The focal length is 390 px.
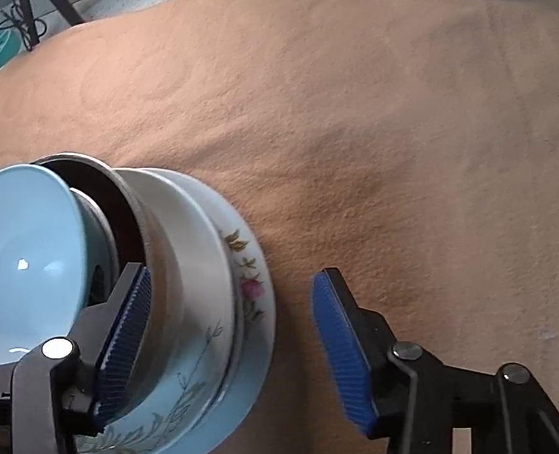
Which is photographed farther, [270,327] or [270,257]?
[270,257]

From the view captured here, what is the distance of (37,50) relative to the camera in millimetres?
399

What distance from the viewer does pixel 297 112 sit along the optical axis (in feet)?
0.878

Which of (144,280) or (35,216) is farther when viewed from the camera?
(35,216)

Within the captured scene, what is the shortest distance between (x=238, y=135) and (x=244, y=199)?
5.0 cm

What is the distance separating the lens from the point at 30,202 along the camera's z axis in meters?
0.144

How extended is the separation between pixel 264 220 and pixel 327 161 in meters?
0.056

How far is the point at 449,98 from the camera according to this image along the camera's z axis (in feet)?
0.800

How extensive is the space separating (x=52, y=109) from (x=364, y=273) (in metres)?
0.342

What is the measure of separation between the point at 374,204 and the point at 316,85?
0.102 m

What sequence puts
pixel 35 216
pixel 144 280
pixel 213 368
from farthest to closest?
pixel 213 368, pixel 35 216, pixel 144 280

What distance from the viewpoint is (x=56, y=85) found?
0.355m

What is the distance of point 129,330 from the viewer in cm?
9.1

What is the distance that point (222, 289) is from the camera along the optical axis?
193 mm

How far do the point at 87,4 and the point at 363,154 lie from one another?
50.7 centimetres

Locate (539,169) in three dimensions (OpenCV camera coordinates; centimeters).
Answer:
(17.4, -3.0, 21.3)

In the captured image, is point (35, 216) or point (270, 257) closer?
point (35, 216)

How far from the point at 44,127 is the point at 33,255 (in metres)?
0.260

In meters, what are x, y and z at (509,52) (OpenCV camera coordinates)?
(0.185, -0.125, 0.242)

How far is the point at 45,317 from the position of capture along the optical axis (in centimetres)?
13.1

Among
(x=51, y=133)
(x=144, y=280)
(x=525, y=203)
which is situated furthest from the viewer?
(x=51, y=133)

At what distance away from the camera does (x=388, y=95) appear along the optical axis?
25.6cm

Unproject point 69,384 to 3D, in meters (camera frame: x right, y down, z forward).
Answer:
(-0.041, 0.034, 0.067)
